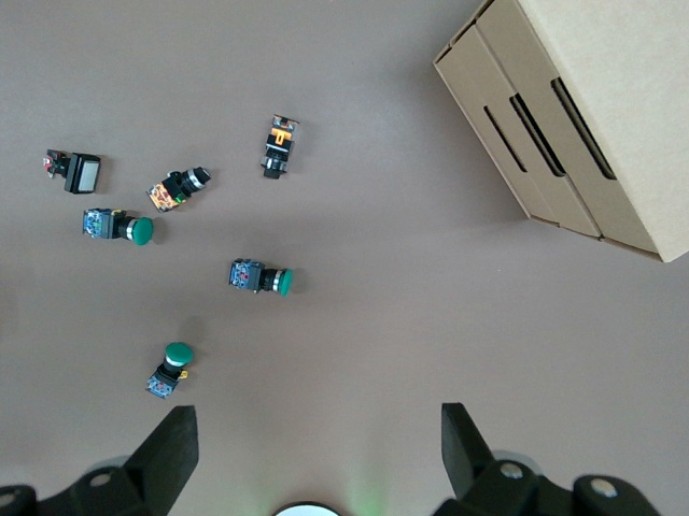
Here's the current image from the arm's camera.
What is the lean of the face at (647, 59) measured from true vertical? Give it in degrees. 89°
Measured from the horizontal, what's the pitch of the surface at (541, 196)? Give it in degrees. 89°
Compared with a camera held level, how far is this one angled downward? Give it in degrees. 77°
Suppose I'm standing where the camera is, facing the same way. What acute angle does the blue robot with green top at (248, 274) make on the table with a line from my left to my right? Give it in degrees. 10°
